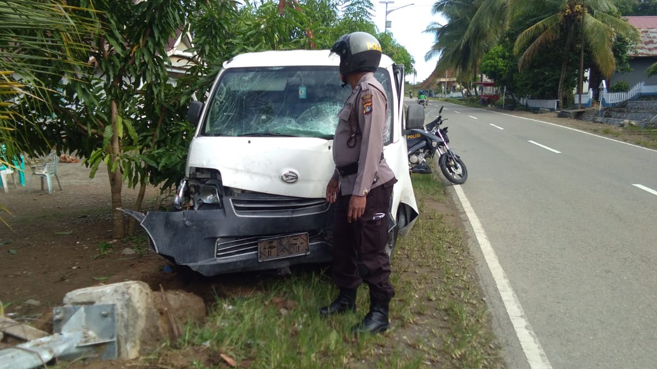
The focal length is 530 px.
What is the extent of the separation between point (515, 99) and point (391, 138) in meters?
42.1

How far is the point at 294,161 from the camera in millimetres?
4209

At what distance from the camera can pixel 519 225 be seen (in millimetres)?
6959

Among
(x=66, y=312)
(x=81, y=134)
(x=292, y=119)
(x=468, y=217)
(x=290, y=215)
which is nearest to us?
(x=66, y=312)

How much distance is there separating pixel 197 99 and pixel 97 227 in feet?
7.57

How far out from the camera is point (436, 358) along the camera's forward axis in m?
3.57

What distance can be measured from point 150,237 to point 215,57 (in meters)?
3.30

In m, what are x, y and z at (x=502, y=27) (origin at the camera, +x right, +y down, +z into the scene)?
(12.39, -11.18, 37.88)

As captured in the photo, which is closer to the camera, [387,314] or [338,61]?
[387,314]

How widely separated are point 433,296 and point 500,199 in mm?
4427

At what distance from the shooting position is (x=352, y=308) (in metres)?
4.02

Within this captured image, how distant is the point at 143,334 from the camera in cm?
343

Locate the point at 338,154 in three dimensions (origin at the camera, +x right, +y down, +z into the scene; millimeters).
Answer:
(73, -212, 3765)

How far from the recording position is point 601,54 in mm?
27119

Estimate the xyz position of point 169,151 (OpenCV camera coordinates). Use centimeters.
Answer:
(-167, -35, 561)

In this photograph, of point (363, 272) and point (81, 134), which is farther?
point (81, 134)

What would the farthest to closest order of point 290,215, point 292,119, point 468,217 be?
point 468,217, point 292,119, point 290,215

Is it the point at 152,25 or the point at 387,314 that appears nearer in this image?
the point at 387,314

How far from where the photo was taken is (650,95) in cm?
2645

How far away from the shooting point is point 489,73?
4029 centimetres

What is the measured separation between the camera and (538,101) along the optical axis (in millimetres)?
36117

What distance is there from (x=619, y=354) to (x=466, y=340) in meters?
1.05

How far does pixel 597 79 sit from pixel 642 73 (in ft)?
9.00
